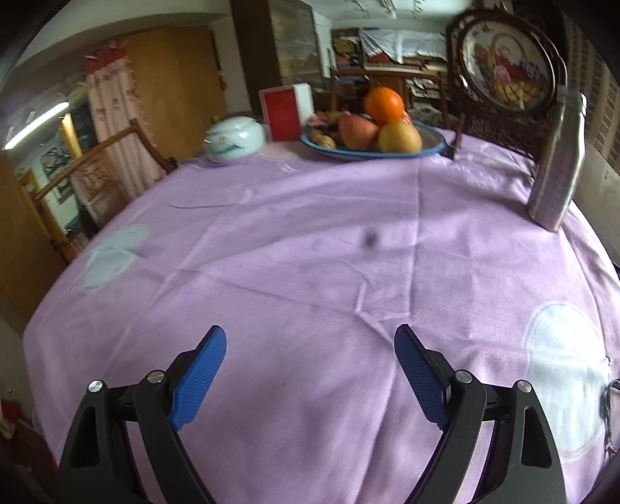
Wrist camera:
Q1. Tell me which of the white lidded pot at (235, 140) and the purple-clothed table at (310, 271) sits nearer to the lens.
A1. the purple-clothed table

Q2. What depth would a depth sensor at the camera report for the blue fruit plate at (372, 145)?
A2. 38.6 cm

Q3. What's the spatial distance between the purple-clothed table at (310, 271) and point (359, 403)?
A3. 12.0 cm

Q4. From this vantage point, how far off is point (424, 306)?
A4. 17.0 cm

